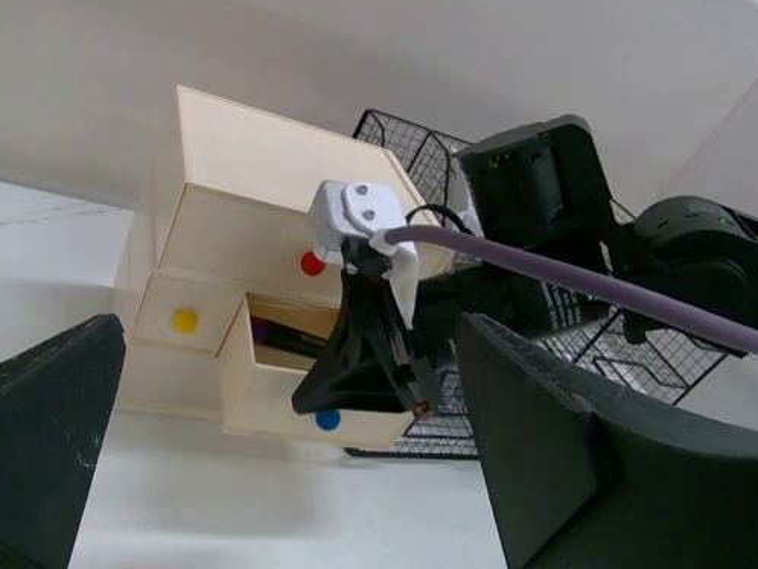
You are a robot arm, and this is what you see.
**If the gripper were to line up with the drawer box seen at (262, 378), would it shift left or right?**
Left.

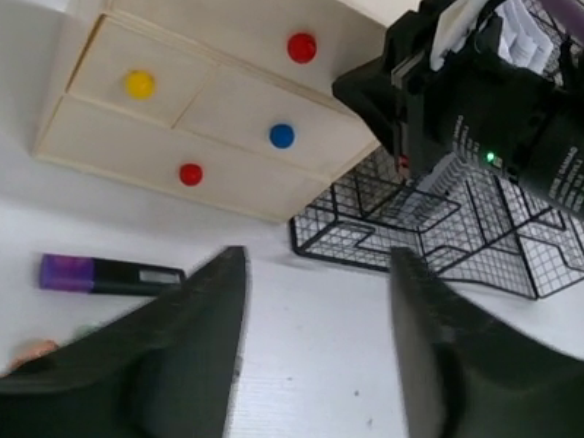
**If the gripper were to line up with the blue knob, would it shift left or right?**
Left.

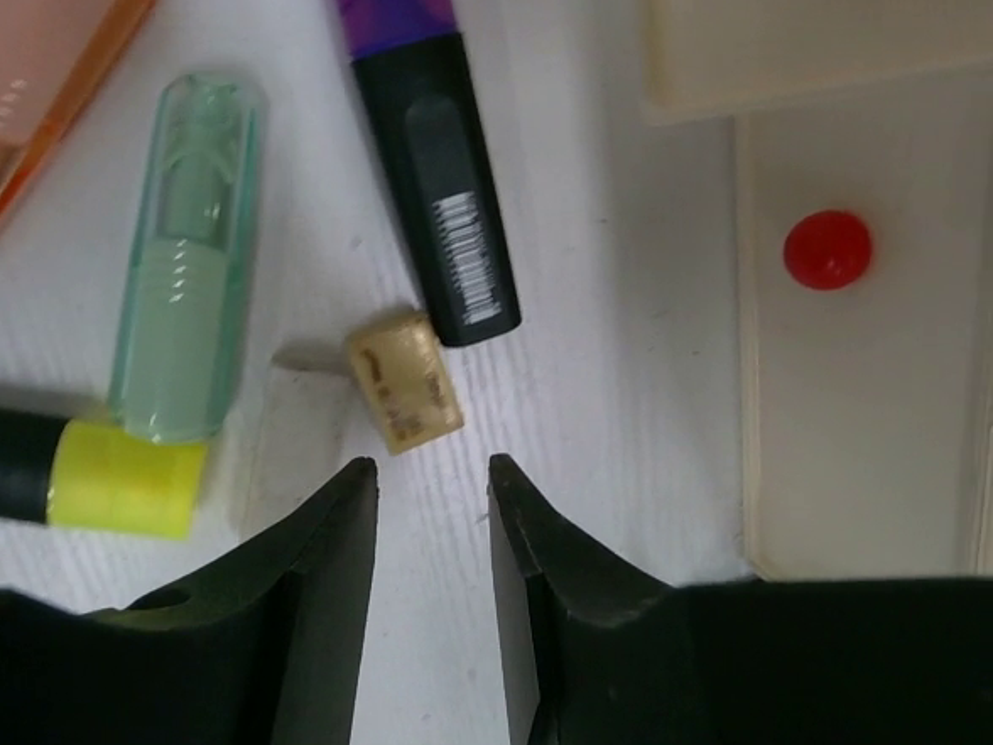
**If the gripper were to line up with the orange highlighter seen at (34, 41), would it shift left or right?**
Left.

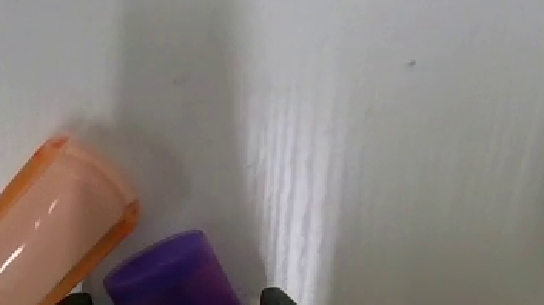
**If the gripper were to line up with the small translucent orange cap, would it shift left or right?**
Left.

